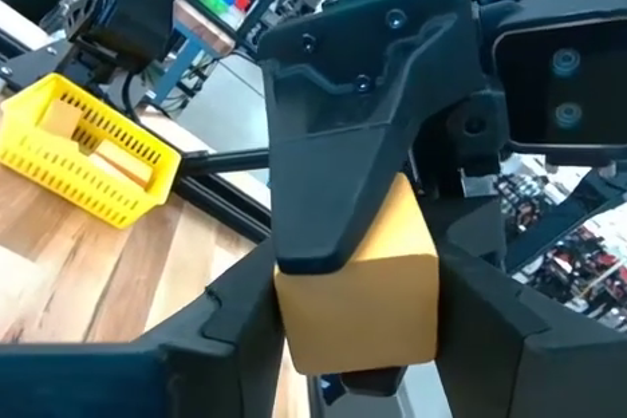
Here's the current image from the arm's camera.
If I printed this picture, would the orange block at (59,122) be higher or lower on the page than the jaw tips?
higher
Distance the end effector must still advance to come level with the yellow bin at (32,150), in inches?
10.5
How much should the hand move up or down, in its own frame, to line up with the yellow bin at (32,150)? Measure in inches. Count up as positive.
-1.9
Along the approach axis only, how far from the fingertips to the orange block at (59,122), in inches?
13.6
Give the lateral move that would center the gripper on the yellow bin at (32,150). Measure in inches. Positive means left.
10.1
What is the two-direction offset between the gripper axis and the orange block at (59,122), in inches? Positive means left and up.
(10.9, -1.6)
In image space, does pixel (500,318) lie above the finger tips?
no
